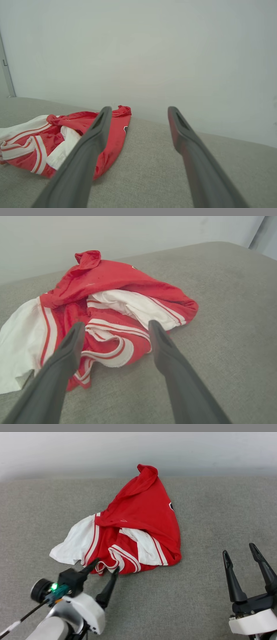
### Say which is nearer to the lens: the garment at (118, 278) or the spot at pixel (173, 395). Reply in plain English.
The nearer one is the spot at pixel (173, 395).

### Check whether the distance from the camera to the spot at pixel (116, 246) is below 30 centimetres. Write 1 for yes and 0 for no.
0

### I want to know how far the spot at pixel (173, 395) is from the garment at (118, 278). Measure in centimetres. Reply in plain English.
approx 21.0 centimetres

